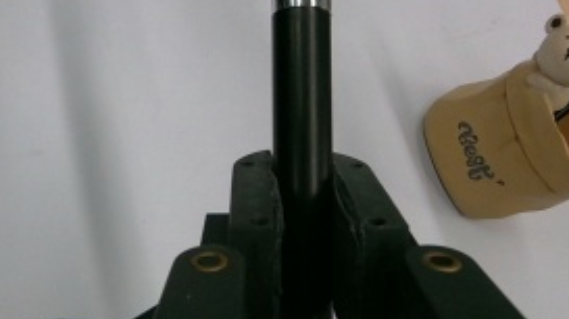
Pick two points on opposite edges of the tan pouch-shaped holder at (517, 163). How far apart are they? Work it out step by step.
Real size: about 7.2 cm
Edges: (515, 67), (548, 205)
Size in pixels = sqrt((548 - 515)^2 + (205 - 67)^2) = 142 px
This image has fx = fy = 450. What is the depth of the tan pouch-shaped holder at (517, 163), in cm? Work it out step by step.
Depth = focal length * real size / size in pixels = 450 * 7.2 / 142 = 22.8 cm
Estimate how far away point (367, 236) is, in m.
0.068
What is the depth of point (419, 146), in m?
0.274
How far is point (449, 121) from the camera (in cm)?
25.5
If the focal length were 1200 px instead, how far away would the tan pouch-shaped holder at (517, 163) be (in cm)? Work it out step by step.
Depth = focal length * real size / size in pixels = 1200 * 7.2 / 142 = 60.8 cm
